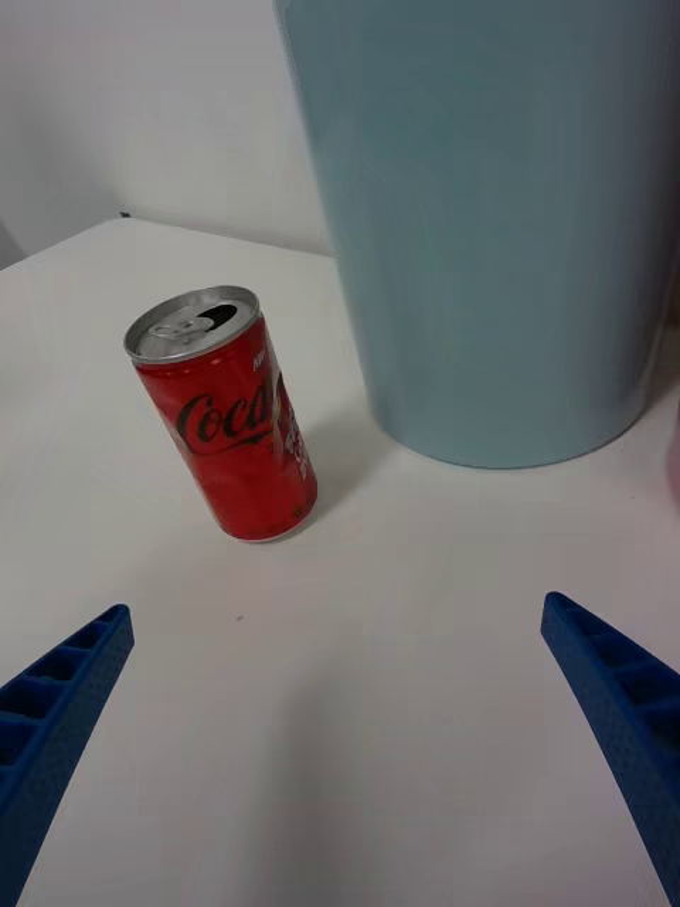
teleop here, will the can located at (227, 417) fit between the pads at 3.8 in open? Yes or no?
yes
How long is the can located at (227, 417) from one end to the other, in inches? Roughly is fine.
around 4 in
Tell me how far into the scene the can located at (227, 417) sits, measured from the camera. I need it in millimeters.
around 208 mm
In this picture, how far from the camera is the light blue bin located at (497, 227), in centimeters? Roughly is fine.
around 18 cm
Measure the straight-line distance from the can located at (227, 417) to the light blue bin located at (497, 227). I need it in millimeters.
around 115 mm
